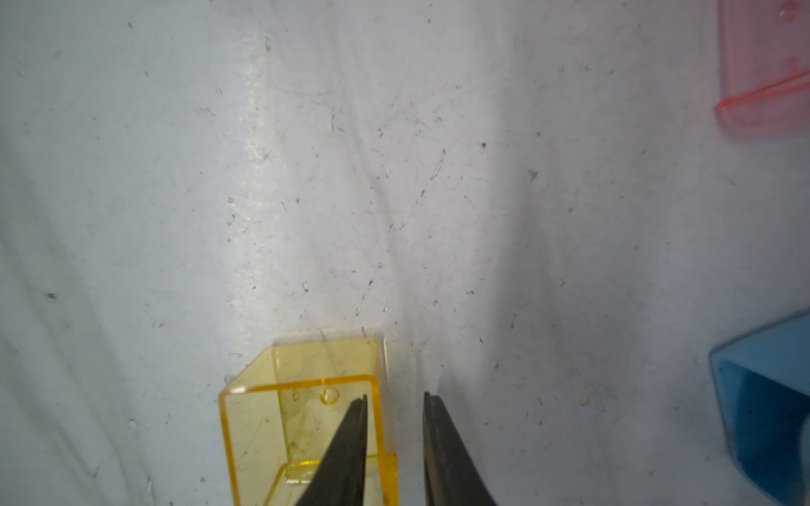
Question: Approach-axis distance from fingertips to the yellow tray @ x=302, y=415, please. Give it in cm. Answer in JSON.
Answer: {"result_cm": 0.6}

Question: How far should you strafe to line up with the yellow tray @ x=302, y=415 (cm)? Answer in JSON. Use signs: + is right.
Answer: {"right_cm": -3.4}

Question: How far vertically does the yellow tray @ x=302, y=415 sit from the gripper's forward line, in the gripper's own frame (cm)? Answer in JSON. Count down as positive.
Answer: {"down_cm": 0.9}

